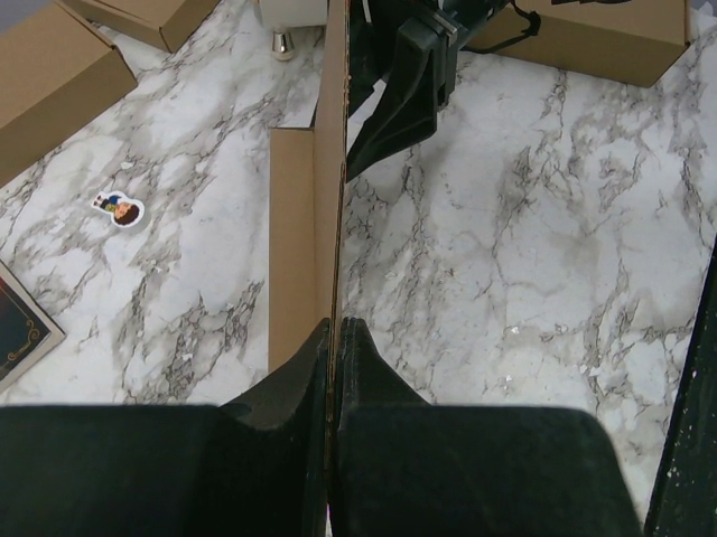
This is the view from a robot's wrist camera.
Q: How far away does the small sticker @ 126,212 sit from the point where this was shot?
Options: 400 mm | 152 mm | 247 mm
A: 400 mm
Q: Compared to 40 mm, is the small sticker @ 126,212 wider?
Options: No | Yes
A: No
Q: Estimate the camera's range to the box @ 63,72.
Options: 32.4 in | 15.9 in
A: 15.9 in
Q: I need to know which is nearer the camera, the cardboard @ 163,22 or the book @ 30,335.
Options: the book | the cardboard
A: the book
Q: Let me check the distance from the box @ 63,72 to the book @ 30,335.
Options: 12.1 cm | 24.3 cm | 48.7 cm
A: 24.3 cm
